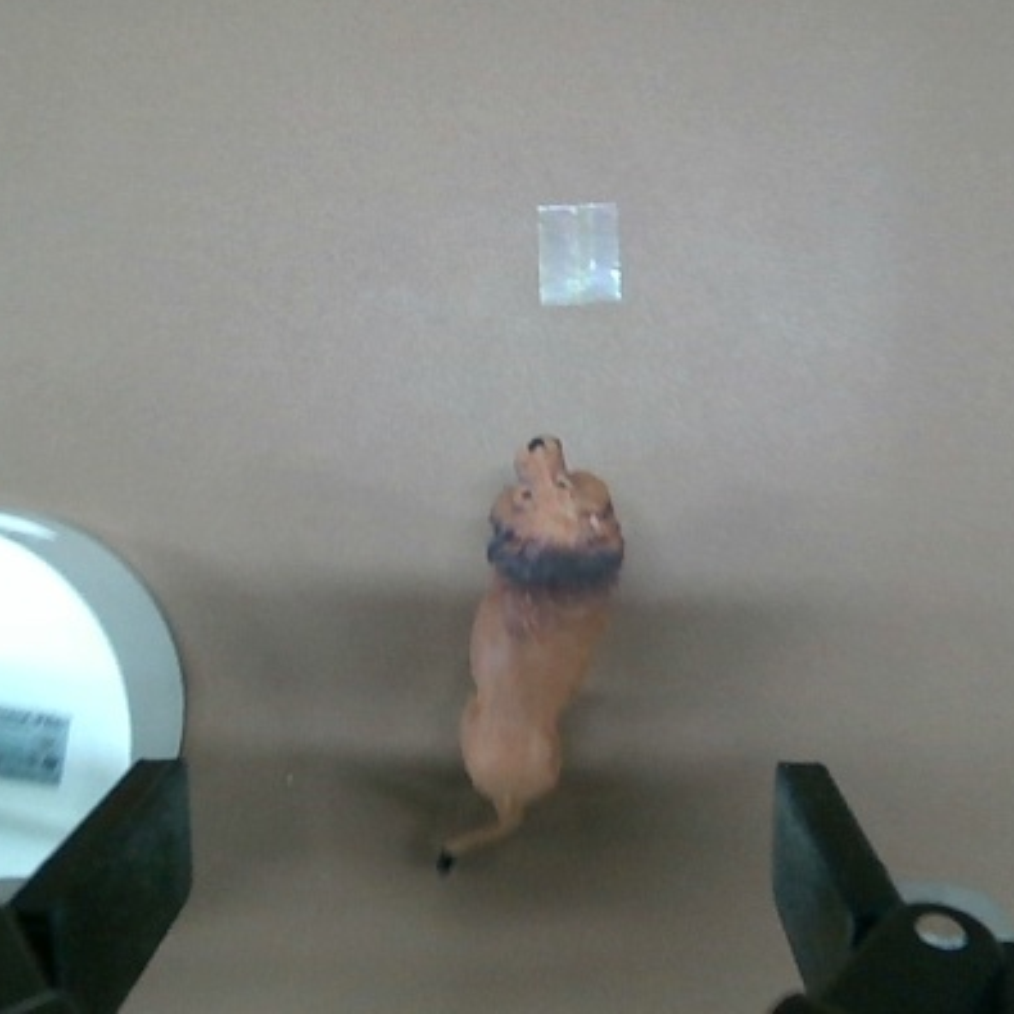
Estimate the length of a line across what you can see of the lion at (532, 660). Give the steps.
Actual span ≈ 3.0 cm
Edges: (471, 650), (587, 669)
Apparent span = √((587 - 471)² + (669 - 650)²) = 118 px
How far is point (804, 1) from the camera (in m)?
0.30
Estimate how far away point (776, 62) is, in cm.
29.8
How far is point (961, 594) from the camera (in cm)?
29.1
